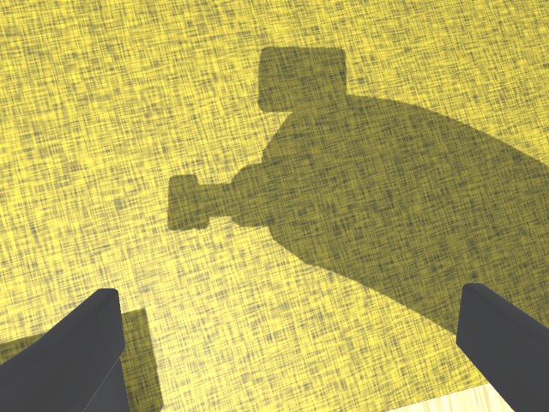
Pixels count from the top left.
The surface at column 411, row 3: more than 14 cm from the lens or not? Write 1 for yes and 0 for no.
1

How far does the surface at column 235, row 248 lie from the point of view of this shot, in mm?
219

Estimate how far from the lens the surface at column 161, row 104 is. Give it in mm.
221

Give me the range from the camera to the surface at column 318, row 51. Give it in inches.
10

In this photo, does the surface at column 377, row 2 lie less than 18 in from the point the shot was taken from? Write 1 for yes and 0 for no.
1

